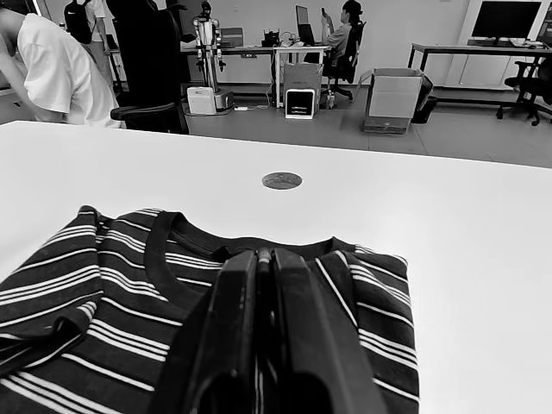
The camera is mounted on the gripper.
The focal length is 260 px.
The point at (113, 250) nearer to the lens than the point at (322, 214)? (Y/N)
Y

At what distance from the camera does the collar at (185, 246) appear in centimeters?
Its depth is about 24.2 centimeters.

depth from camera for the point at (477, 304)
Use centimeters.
About 19.8 centimeters from the camera.

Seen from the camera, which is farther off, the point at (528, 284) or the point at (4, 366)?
My answer is the point at (528, 284).

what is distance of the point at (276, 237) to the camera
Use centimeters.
It's about 26.8 centimeters away.

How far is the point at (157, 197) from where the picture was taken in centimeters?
It's 34.3 centimeters away.

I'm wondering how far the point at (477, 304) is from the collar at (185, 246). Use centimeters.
Around 24.4 centimeters.

